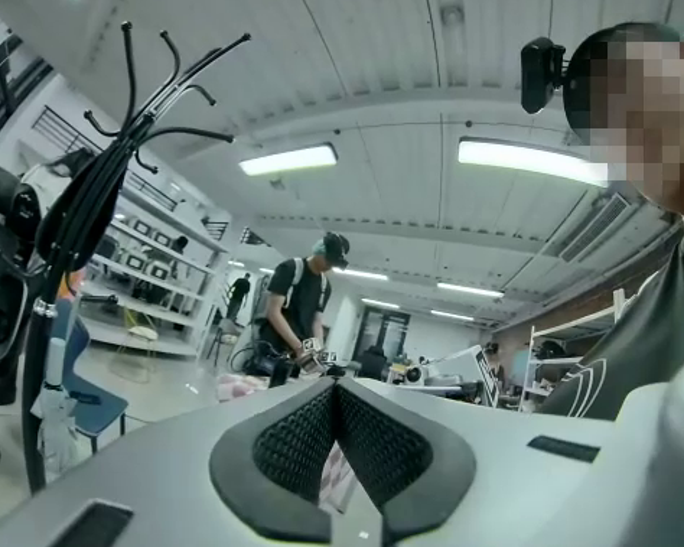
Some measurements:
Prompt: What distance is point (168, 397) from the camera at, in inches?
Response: 61.6

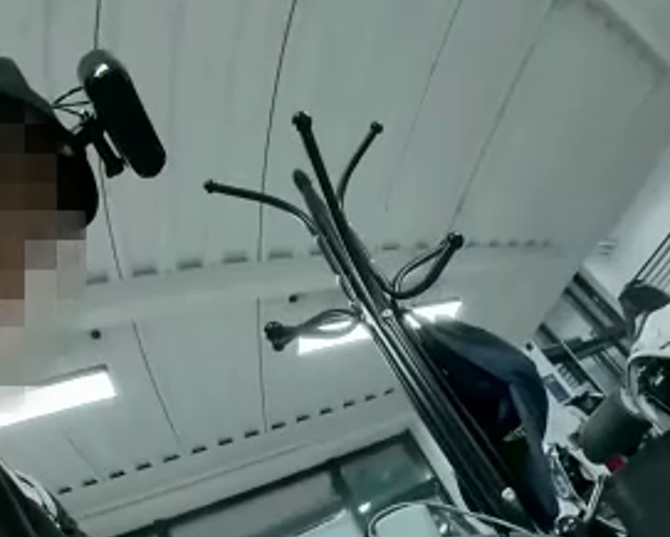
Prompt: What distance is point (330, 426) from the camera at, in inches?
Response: 137.5

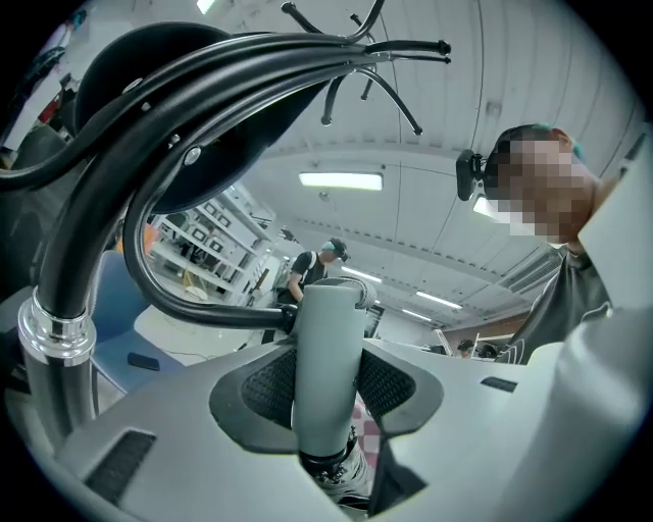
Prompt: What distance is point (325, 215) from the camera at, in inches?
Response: 128.1

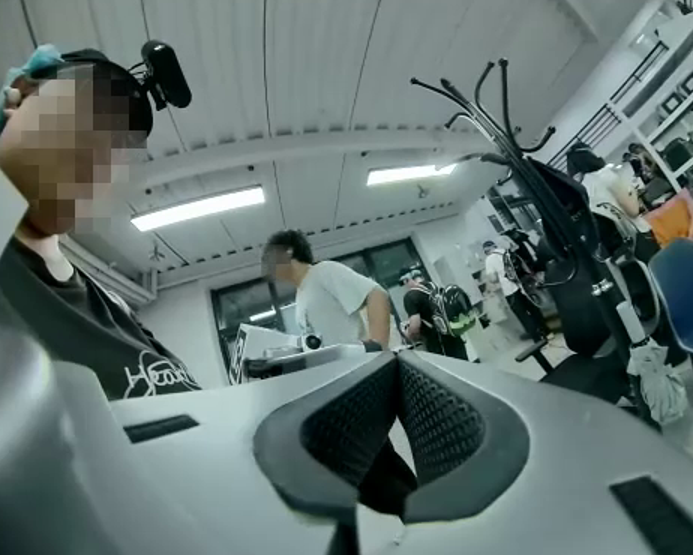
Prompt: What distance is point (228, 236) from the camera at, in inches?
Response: 112.8

